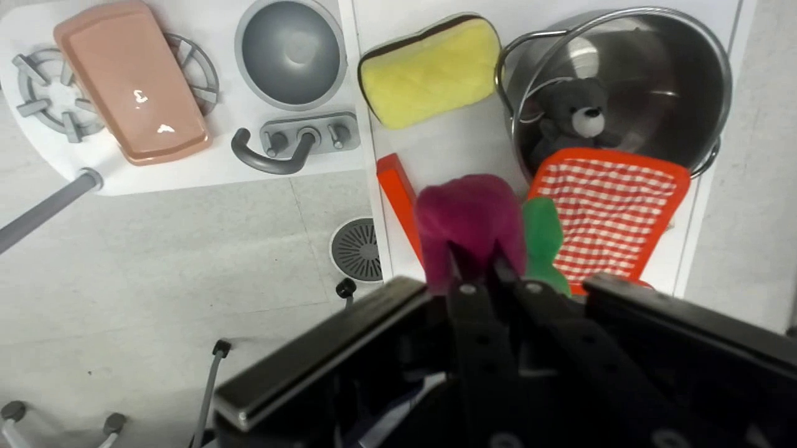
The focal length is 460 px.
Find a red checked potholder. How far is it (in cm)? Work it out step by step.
Location: (615, 190)
Edges: (535, 178), (656, 245)
Apparent size = sqrt((656 - 535)^2 + (245 - 178)^2) = 138 px
True size ≈ 8.8 cm
Distance from the camera = focal length * true size / apparent size = 460 * 8.8 / 138 = 29.3 cm
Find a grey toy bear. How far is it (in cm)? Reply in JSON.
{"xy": [571, 101], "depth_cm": 28.5}
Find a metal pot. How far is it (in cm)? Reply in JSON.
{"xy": [646, 48], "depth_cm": 26.9}
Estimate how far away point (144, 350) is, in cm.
162.5
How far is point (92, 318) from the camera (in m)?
1.551
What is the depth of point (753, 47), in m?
1.036
